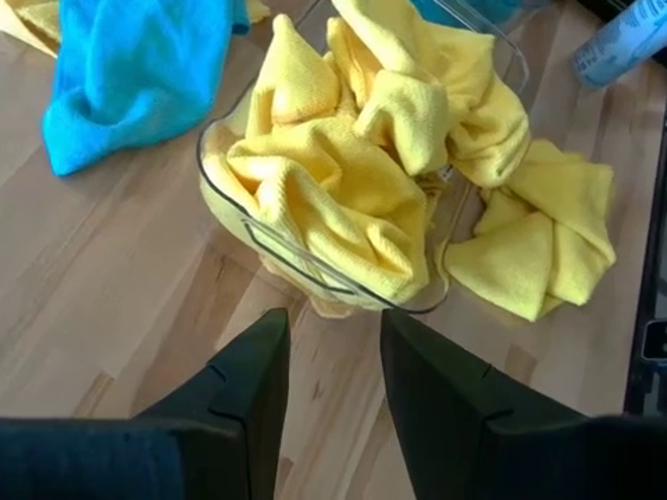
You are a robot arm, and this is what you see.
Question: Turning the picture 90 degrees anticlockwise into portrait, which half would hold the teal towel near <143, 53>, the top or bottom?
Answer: Bottom

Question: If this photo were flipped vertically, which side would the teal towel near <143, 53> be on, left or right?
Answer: Left

